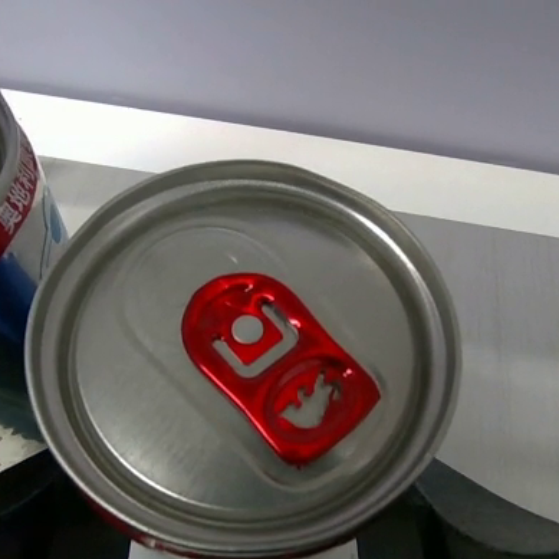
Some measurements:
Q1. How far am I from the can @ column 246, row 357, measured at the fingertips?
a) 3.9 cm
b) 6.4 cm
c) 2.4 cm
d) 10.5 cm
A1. b

